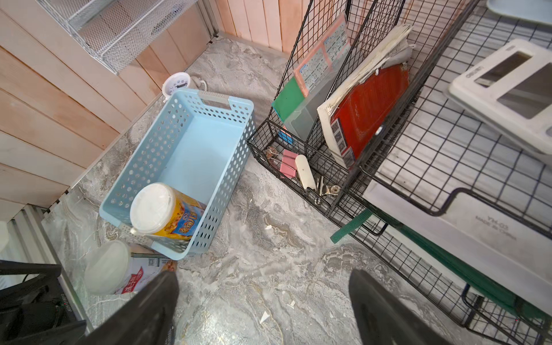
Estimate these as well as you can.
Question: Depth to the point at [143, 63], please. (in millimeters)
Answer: 565

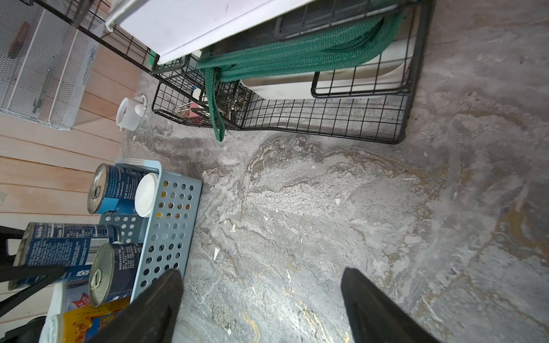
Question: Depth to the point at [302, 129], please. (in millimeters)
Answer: 253

